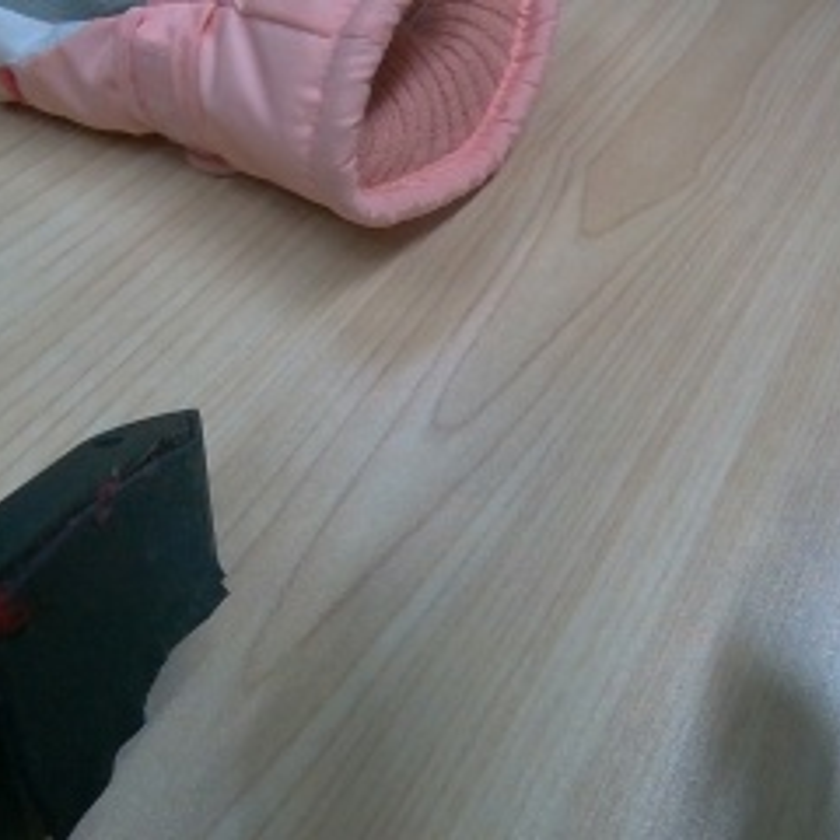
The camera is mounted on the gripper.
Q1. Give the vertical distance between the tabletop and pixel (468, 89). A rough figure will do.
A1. about 16 millimetres

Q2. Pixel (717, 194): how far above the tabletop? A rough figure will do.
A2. about 0 millimetres

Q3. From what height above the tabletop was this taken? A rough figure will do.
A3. about 111 millimetres

